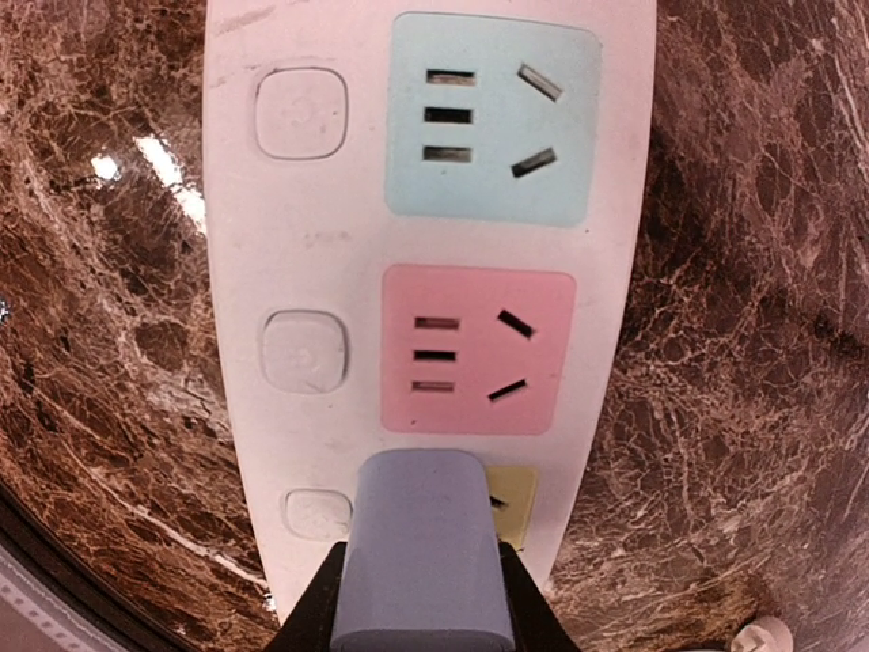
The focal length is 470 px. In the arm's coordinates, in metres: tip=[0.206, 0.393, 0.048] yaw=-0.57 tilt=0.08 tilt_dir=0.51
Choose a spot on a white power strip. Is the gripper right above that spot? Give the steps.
White power strip: at (427, 163)
Spot straight below the gripper: (418, 461)
Error right in the picture ≈ 0.002 m
Error up in the picture ≈ 0.081 m
Picture right, in the arm's axes = (cos(yaw), sin(yaw)) = (cos(-0.57), sin(-0.57)) = (0.842, -0.540)
Picture up, in the arm's axes = (-sin(yaw), cos(yaw)) = (0.540, 0.842)
Move = error right * picture right + error up * picture up = 0.002 * (0.842, -0.540) + 0.081 * (0.540, 0.842) = (0.045, 0.067) m
New position = tip + move = (0.206, 0.393) + (0.045, 0.067) = (0.251, 0.460) m
Distance to move = sqrt(0.045^2 + 0.067^2) = 0.081 m
Lined up (within 0.02 m)? 0.081 >= 0.02, so no
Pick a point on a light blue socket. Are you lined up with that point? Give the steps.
Light blue socket: at (520, 122)
Spot straight below the gripper: (418, 461)
Error right in the picture ≈ 0.016 m
Error up in the picture ≈ 0.088 m
Picture right, in the arm's axes = (cos(yaw), sin(yaw)) = (cos(-0.57), sin(-0.57)) = (0.842, -0.540)
Picture up, in the arm's axes = (-sin(yaw), cos(yaw)) = (0.540, 0.842)
Move = error right * picture right + error up * picture up = 0.016 * (0.842, -0.540) + 0.088 * (0.540, 0.842) = (0.061, 0.065) m
New position = tip + move = (0.206, 0.393) + (0.061, 0.065) = (0.267, 0.458) m
Distance to move = sqrt(0.061^2 + 0.065^2) = 0.089 m
Lined up (within 0.02 m)? 0.089 >= 0.02, so no
